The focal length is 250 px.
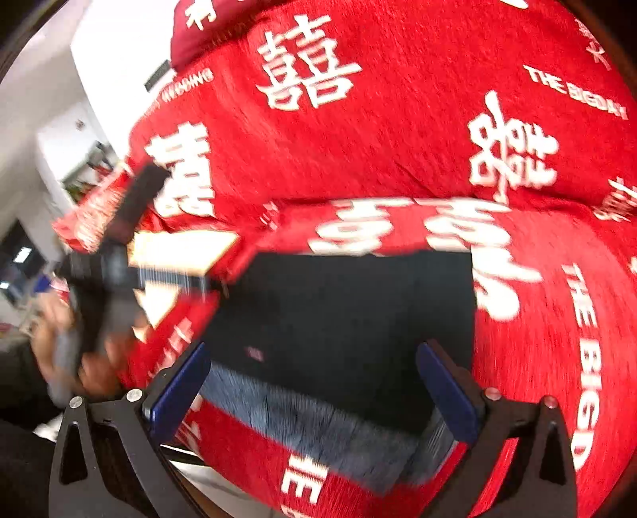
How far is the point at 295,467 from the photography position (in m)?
0.180

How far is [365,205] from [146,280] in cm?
44.4

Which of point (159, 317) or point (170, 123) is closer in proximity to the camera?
point (159, 317)

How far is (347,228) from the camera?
1.456ft

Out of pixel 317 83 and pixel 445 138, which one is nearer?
pixel 445 138

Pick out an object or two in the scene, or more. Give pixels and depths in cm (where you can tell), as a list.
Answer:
- waistband (319,422)
- backrest (398,132): 37.4 cm

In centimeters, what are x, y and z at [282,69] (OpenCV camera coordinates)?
(-7.3, -48.3, 43.8)

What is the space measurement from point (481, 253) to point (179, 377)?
0.344 meters

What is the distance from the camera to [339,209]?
512mm

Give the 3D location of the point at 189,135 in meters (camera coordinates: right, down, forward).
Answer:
(-0.389, -0.428, 0.618)

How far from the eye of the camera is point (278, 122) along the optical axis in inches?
18.91

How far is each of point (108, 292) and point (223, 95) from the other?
2.111 ft

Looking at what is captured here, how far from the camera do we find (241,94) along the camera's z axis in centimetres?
49.3

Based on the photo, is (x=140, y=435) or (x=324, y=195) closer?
(x=140, y=435)

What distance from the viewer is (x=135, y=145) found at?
75.7 cm

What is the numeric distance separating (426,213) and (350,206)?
6.49 inches

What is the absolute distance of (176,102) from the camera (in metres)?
0.575

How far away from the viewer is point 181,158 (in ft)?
2.196
